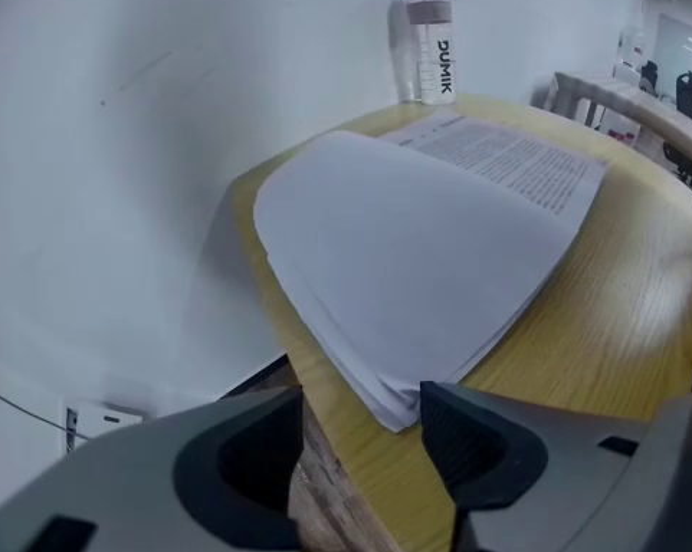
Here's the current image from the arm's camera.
The point at (440, 199) is at a depth of 15.6 centimetres.
The point at (543, 260) is at a depth of 11.0 centimetres.
The point at (298, 117) is at a depth of 37.2 centimetres.
